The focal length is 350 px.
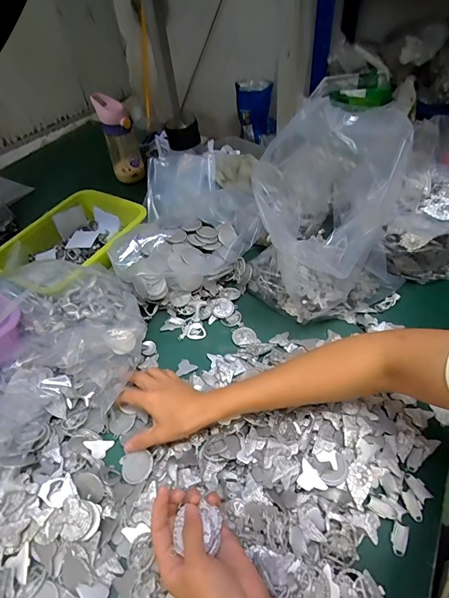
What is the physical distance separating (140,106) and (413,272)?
7.868 feet

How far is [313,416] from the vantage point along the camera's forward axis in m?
0.423

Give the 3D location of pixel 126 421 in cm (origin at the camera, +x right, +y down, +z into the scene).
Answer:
(-13.1, 16.4, 46.3)

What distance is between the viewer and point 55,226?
0.709 m

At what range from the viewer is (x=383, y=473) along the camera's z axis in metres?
0.389

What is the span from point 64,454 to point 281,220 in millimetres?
494

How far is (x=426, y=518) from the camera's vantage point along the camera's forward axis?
36.5cm

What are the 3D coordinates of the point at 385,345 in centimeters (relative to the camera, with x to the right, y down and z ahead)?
(16.1, 4.6, 34.5)

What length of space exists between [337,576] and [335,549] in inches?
0.83

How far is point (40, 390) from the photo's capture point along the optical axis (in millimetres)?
466

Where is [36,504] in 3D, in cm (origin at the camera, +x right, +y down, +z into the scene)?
(-20.9, 22.9, 38.4)

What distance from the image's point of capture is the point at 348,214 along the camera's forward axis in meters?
0.584

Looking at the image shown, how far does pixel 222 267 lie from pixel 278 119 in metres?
0.444

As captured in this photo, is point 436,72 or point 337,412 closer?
point 337,412

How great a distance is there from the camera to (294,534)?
0.347m

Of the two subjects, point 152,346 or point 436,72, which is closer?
point 152,346

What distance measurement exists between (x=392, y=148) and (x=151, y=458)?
0.480 metres

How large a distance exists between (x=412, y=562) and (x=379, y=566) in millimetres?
33

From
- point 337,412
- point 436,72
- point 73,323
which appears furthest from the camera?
point 436,72

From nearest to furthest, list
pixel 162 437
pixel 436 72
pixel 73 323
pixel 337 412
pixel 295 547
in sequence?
pixel 295 547
pixel 162 437
pixel 337 412
pixel 73 323
pixel 436 72

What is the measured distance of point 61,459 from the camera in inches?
17.08

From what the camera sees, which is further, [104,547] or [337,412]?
[337,412]

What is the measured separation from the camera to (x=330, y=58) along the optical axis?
5.400 ft
